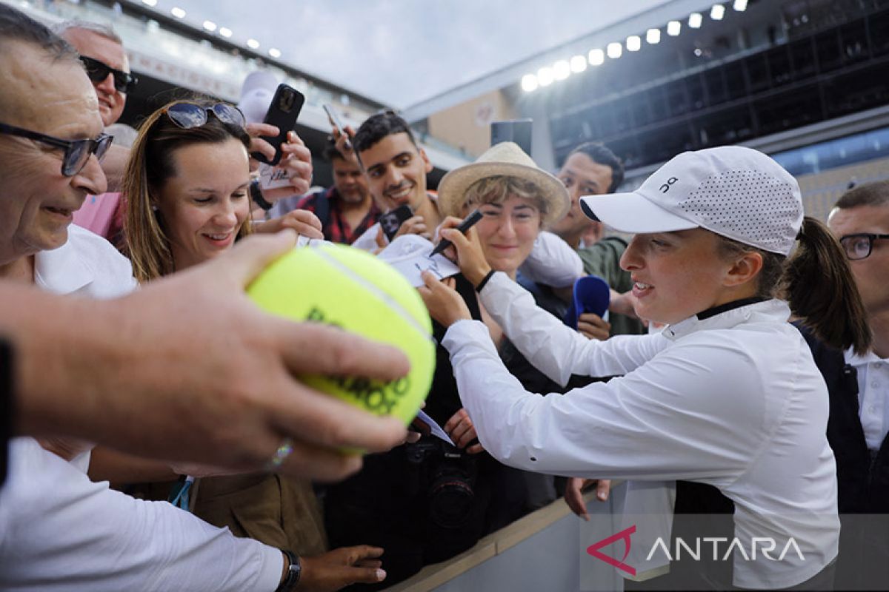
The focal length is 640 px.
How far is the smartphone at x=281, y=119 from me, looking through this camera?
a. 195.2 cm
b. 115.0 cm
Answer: b
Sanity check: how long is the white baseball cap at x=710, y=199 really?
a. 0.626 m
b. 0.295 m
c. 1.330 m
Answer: b
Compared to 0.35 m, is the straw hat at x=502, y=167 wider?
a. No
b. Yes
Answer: a
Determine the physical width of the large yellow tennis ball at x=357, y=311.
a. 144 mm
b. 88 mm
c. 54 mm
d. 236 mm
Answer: a
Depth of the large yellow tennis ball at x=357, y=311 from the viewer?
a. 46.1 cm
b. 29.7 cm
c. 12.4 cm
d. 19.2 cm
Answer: a
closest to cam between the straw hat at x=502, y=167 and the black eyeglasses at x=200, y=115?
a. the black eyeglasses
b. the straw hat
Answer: a
